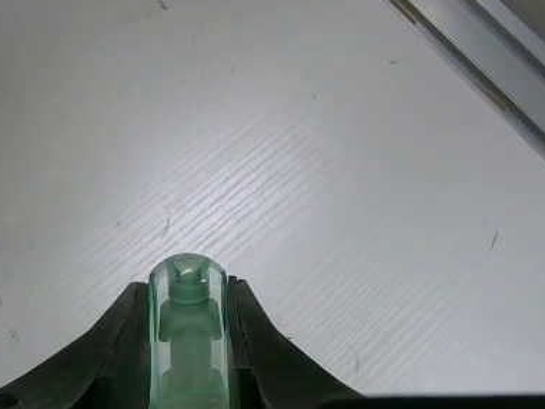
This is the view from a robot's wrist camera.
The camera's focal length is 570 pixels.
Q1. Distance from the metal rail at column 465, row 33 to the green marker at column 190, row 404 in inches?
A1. 11.0 in.

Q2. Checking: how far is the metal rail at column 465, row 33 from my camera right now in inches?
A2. 13.2 in.

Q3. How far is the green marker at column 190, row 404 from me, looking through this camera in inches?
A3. 5.2 in.

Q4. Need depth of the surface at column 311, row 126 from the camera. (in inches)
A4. 11.6 in.

